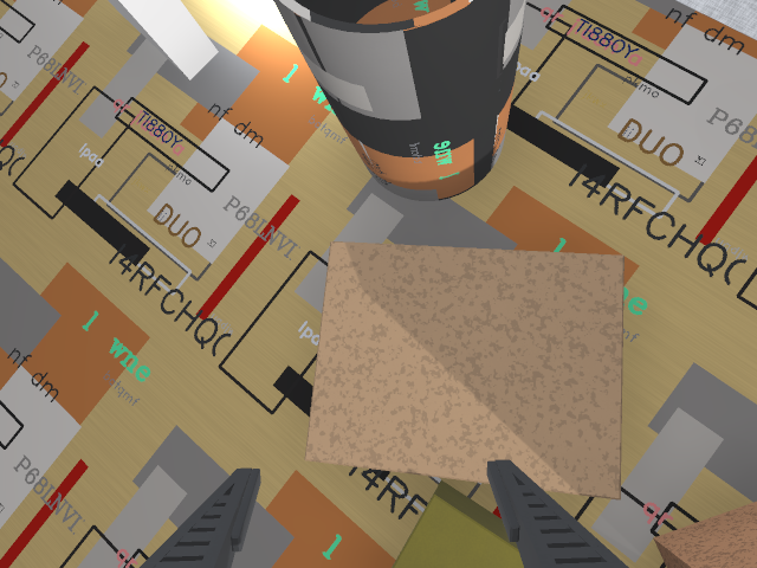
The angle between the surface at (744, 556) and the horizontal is 90 degrees.
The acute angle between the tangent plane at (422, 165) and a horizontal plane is 88 degrees.
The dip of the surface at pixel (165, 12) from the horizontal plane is 90 degrees.
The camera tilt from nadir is 16 degrees.
